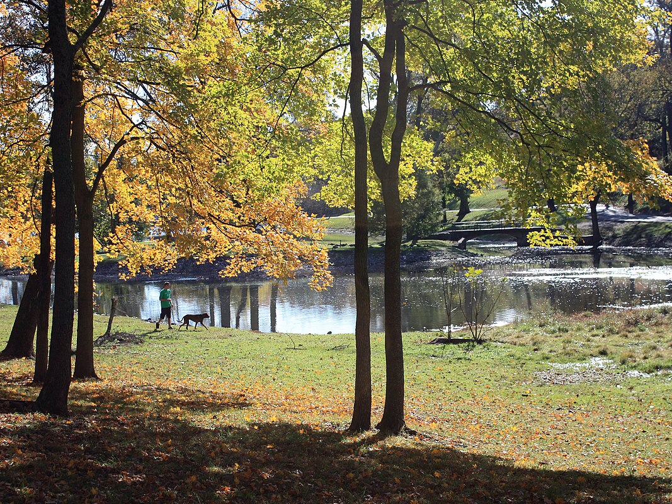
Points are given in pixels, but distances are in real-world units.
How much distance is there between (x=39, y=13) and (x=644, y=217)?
57623mm

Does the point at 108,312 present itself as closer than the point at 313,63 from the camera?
No

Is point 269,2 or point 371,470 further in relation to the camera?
point 269,2

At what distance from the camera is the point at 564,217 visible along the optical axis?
9.34 meters

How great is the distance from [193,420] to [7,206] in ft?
25.8

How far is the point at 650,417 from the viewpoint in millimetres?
10906

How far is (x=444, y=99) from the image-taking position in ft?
36.8

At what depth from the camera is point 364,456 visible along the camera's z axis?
773 centimetres

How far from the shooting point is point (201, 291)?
4228 cm

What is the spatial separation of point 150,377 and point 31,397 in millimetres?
4457

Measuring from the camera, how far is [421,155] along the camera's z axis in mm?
12683

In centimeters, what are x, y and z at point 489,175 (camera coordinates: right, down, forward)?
(290, -144, 1123)

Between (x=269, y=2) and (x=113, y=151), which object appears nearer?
(x=269, y=2)

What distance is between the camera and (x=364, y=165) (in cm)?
925

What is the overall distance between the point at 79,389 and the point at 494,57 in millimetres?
9024

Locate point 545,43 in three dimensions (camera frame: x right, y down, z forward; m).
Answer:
(3.25, -3.25, 9.26)

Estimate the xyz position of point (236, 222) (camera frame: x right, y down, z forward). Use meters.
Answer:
(-2.37, -0.70, 14.21)

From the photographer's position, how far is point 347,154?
12249mm

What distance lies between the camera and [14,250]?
14.9 meters

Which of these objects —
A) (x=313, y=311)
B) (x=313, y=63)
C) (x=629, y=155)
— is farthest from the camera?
(x=313, y=311)

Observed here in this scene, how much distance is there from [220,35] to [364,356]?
271 inches

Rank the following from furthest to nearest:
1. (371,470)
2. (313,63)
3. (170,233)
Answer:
1. (170,233)
2. (313,63)
3. (371,470)

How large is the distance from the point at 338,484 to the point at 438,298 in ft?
89.5
